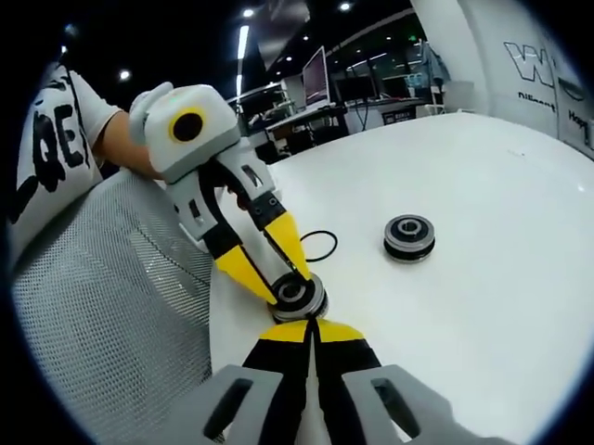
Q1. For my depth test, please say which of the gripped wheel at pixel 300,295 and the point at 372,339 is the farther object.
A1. gripped wheel at pixel 300,295

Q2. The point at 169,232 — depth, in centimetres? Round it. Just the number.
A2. 22

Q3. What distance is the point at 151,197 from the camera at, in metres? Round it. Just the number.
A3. 0.22

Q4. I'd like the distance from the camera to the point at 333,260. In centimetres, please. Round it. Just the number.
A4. 17

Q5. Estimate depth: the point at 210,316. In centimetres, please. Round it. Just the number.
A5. 15

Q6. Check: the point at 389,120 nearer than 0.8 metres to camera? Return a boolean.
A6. False

